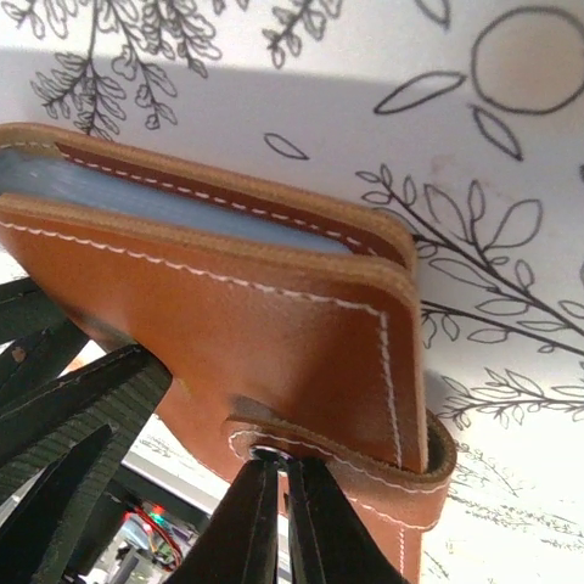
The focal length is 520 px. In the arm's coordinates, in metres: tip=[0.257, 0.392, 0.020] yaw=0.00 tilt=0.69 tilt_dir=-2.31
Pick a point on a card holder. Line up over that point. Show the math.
Card holder: at (247, 273)
Spot straight below the gripper: (339, 396)
Error right in the picture ≈ -0.006 m
Error up in the picture ≈ 0.053 m
Picture right, in the arm's axes = (cos(yaw), sin(yaw)) = (cos(0.00), sin(0.00)) = (1.000, 0.000)
Picture up, in the arm's axes = (-sin(yaw), cos(yaw)) = (0.000, 1.000)
Move = error right × picture right + error up × picture up = -0.006 × (1.000, 0.000) + 0.053 × (0.000, 1.000) = (-0.006, 0.053) m
Target = tip + move = (0.257, 0.392) + (-0.006, 0.053) = (0.251, 0.445) m
Length of the move = √((-0.006)² + 0.053²) = 0.053 m
Lined up already (within 0.02 m)? 0.053 ≥ 0.02, so no
